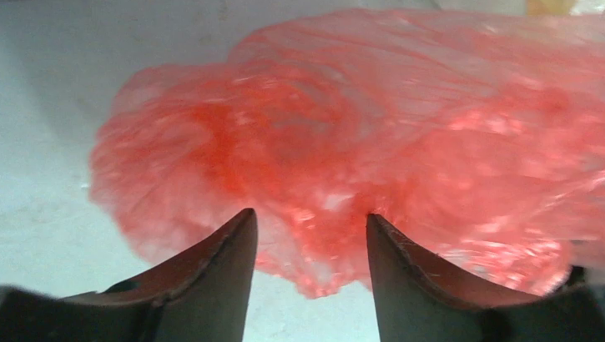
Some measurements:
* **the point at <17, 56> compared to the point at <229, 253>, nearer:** the point at <229, 253>
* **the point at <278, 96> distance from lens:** 20.3 cm
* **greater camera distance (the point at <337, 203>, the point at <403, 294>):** the point at <337, 203>
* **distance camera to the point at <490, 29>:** 24.2 cm
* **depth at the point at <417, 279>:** 8.0 cm
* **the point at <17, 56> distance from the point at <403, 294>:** 18.6 cm
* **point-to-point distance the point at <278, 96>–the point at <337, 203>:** 6.8 cm
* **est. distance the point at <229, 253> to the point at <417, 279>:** 5.7 cm
